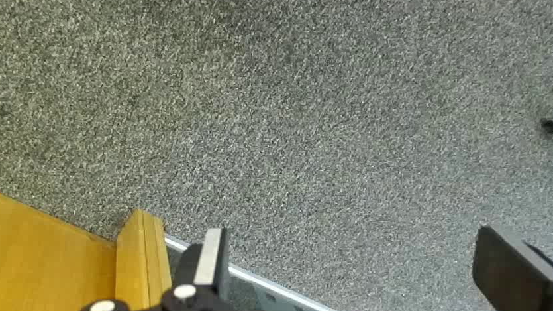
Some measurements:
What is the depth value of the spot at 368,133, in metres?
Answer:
Its depth is about 1.41 meters.
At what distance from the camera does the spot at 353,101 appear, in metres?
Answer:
I'd say 1.36 meters.
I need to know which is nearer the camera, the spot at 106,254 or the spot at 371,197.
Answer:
The spot at 106,254 sits closer.
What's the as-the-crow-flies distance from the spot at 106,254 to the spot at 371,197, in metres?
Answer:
0.85 meters
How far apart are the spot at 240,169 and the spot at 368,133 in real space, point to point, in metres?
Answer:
~0.41 meters
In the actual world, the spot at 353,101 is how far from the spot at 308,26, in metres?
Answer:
About 0.26 meters.
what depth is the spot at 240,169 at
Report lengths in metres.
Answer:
Somewhere near 1.33 meters.
